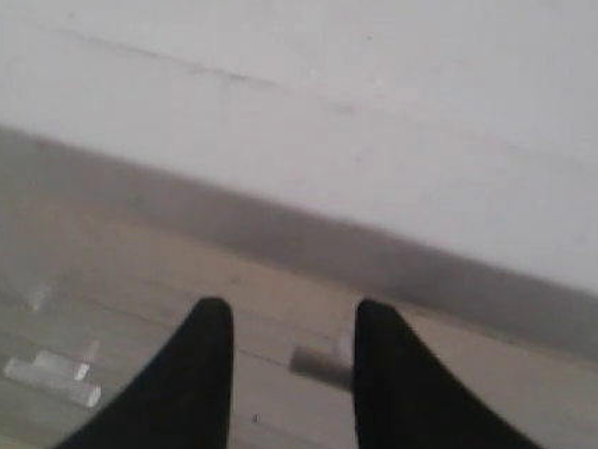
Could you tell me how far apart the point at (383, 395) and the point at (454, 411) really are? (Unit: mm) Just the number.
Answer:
16
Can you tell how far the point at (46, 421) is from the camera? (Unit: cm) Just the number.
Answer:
30.4
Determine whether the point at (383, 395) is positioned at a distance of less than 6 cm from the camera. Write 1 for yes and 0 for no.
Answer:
0
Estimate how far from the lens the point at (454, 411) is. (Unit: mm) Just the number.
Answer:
83
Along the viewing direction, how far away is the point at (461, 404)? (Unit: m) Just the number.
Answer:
0.085
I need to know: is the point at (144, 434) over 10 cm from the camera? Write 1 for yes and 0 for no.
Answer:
0
